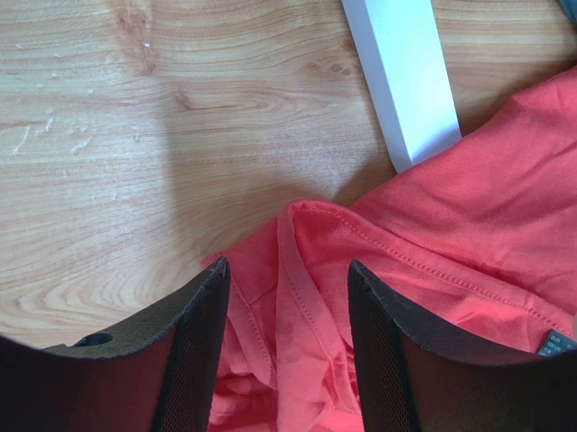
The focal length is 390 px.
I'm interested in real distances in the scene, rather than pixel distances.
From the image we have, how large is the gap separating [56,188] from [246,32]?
107 millimetres

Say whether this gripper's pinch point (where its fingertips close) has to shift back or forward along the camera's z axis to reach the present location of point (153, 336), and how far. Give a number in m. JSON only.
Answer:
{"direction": "back", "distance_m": 0.073}

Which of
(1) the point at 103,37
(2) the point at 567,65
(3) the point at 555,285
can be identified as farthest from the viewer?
(2) the point at 567,65

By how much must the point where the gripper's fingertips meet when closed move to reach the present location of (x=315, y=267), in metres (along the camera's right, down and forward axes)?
(0.012, 0.002, 0.025)

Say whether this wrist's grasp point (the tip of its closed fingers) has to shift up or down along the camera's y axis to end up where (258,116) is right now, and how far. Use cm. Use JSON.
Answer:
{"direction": "up", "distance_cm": 6.6}

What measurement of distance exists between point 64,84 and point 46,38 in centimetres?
1.8

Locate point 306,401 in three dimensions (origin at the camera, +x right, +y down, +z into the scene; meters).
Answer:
(0.008, 0.085, 0.178)

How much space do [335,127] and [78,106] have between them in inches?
4.47

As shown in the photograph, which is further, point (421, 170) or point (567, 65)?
point (567, 65)

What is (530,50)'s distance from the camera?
0.20 m

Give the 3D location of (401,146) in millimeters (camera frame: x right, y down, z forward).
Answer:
(52, -32, 180)

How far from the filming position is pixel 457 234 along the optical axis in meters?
0.17

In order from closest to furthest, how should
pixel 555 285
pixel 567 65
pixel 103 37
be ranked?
pixel 103 37 < pixel 555 285 < pixel 567 65

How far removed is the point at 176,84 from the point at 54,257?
0.317 feet

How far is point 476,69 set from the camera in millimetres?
194

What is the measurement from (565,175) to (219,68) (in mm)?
170

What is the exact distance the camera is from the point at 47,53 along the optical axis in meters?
0.16

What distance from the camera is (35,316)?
0.18 metres

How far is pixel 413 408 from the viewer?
6.8cm

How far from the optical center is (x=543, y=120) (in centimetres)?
18.4

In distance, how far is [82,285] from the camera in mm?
184

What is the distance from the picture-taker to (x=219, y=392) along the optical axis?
0.19 metres

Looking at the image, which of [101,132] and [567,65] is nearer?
[101,132]

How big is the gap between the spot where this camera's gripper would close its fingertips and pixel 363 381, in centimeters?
5.1

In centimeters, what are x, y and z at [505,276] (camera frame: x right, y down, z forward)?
(10.2, 2.9, 18.1)

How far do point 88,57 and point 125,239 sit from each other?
80 mm
